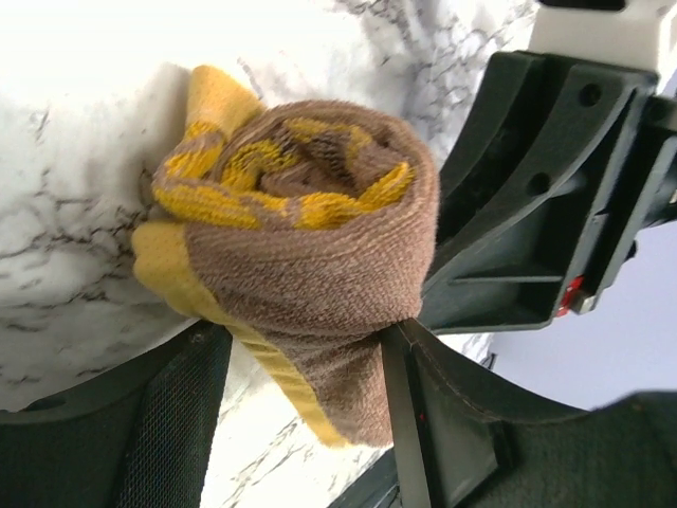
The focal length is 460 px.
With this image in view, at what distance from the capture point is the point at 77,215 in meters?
0.107

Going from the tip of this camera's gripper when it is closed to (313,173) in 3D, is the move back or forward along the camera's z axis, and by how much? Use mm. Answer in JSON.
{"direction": "back", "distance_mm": 30}

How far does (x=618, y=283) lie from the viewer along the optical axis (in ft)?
2.423

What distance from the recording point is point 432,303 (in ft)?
0.579

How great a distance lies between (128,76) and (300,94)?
6.8 centimetres

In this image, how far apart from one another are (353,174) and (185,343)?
0.188 ft

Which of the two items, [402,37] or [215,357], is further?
[402,37]

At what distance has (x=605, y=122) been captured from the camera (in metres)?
0.153

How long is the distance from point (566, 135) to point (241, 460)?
0.190m

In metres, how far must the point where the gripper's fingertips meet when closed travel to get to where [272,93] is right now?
0.074

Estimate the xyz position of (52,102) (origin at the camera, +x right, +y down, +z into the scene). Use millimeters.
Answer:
(-60, -32, 95)

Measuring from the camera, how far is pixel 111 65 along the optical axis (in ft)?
0.339

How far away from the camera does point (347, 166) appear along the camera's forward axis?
0.115 metres

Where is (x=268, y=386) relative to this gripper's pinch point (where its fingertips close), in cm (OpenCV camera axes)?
(-2.1, 4.0, 5.8)

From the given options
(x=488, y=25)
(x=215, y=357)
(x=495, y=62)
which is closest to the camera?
(x=215, y=357)

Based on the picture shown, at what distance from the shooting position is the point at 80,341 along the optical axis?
0.118 m

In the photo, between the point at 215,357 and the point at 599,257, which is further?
the point at 599,257

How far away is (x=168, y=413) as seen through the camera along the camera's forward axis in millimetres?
88

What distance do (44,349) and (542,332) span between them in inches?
32.21

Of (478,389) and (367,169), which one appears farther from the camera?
(367,169)

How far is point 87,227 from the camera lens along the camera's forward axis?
110 millimetres

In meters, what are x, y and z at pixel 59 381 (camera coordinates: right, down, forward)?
(-0.073, 0.033, 0.116)

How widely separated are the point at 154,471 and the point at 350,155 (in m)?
0.080

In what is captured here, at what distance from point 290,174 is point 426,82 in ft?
0.531

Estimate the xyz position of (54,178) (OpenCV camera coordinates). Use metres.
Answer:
(-0.063, -0.017, 0.100)

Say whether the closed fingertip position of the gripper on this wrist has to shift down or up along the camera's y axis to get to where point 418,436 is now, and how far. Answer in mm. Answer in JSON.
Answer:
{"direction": "down", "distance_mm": 18}

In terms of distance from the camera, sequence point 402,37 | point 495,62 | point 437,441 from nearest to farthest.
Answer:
point 437,441, point 495,62, point 402,37
